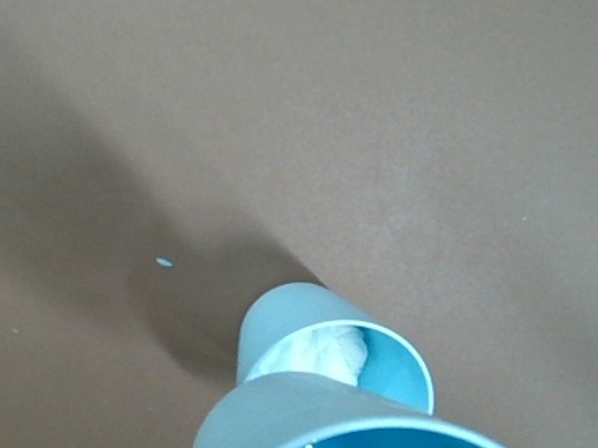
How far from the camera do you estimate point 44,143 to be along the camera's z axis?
0.273 meters

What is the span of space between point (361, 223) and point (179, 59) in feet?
0.372

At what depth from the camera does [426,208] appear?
1.034ft

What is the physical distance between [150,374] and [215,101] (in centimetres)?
13.6

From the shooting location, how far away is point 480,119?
31.1 cm

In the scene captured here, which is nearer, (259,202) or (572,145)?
(259,202)

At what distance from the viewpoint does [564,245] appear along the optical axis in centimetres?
33.4

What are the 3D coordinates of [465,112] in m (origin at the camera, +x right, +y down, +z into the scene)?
(0.076, -0.051, 0.309)

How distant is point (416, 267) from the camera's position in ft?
1.051

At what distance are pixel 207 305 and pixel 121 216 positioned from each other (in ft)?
0.196

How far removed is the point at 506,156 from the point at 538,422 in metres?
0.150

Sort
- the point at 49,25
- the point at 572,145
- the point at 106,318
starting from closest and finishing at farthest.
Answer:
1. the point at 49,25
2. the point at 106,318
3. the point at 572,145

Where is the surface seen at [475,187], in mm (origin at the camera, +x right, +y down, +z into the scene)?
(84, -17, 318)

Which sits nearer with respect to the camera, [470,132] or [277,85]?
[277,85]

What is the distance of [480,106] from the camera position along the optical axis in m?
0.310

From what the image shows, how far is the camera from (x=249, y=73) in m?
0.286

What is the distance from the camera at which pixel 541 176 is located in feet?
1.061

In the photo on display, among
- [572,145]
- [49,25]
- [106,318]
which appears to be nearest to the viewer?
[49,25]

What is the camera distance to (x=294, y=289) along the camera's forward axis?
29.8 centimetres

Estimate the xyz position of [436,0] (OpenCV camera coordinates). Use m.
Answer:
(0.059, -0.098, 0.296)

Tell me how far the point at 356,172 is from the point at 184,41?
0.323ft

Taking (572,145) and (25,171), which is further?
(572,145)

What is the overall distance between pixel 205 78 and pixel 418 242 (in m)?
0.129
